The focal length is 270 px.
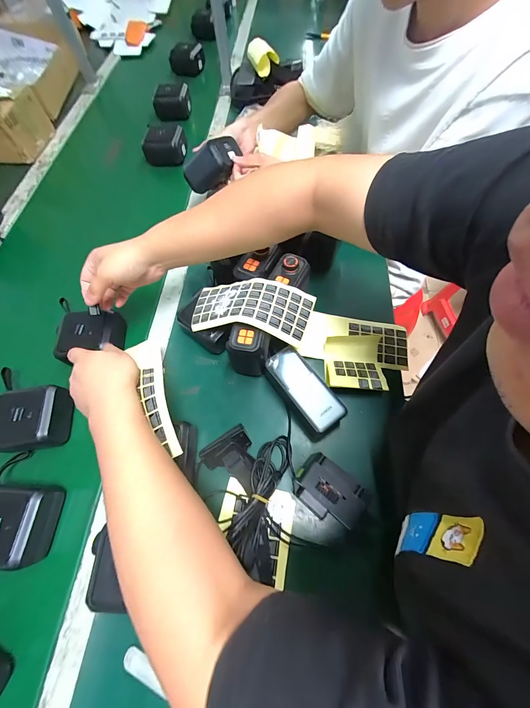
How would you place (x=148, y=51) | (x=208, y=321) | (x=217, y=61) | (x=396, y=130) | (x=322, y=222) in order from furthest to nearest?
(x=148, y=51) → (x=217, y=61) → (x=396, y=130) → (x=208, y=321) → (x=322, y=222)

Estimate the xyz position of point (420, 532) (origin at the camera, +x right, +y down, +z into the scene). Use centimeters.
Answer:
(13.0, 14.8, 22.7)

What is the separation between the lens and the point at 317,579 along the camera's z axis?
31.9 cm

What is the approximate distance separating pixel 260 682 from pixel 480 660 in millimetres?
111

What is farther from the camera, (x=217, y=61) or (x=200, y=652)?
(x=217, y=61)

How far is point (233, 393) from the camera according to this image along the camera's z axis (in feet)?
1.468

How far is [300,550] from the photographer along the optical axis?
13.57 inches

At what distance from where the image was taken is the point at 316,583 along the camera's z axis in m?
0.316

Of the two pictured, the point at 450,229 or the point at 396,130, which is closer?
the point at 450,229

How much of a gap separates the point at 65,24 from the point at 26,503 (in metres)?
1.258

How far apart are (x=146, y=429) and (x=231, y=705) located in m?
0.213

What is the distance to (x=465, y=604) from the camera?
6.05 inches

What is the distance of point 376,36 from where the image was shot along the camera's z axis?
0.545 meters

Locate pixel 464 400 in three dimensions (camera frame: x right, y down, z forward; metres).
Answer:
(0.161, 0.038, 0.220)

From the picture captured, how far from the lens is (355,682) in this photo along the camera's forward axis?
0.438 ft

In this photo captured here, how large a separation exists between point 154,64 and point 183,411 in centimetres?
142.6

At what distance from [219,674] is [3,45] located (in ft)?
5.776

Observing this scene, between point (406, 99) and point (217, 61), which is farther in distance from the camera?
point (217, 61)

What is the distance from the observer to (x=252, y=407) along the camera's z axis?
1.444 feet

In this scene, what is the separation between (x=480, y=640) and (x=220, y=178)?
0.660 meters

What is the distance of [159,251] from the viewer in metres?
0.364

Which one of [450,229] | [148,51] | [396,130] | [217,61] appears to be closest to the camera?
[450,229]

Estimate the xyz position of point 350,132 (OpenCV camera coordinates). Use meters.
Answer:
(0.224, -0.576, 0.712)
